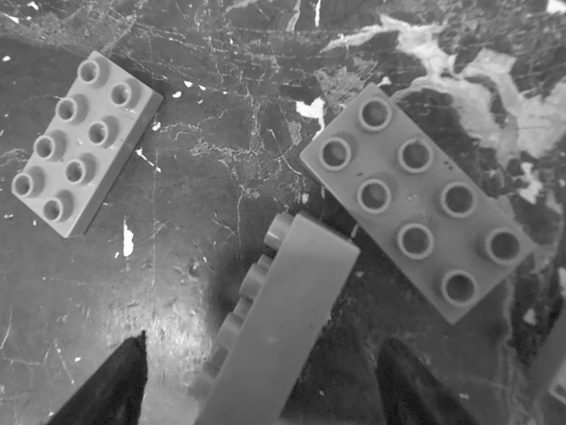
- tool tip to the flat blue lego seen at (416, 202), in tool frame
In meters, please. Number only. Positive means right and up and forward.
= (0.049, 0.035, 0.020)
